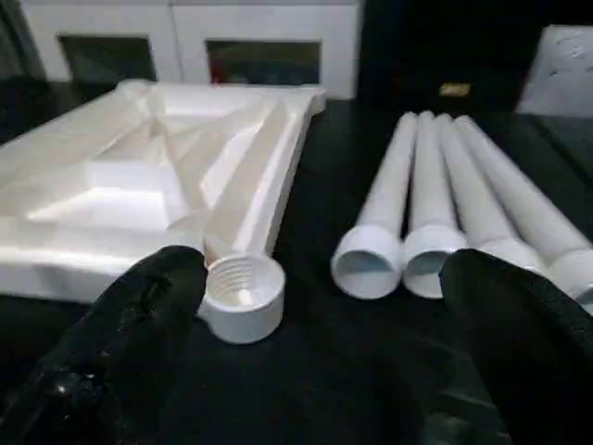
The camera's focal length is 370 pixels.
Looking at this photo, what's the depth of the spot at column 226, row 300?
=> roughly 25.5 centimeters
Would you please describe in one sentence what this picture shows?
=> A white plastic frame with a round threaded socket at its corner lies on a dark surface beside four white tubes, with two black gripper fingers in the foreground.
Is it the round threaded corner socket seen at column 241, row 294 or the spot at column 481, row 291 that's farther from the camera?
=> the round threaded corner socket seen at column 241, row 294
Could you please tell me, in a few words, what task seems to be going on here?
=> Assembling white plastic parts
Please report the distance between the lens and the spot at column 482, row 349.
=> roughly 8.4 centimeters
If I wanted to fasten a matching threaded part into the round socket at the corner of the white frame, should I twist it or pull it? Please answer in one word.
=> Twist
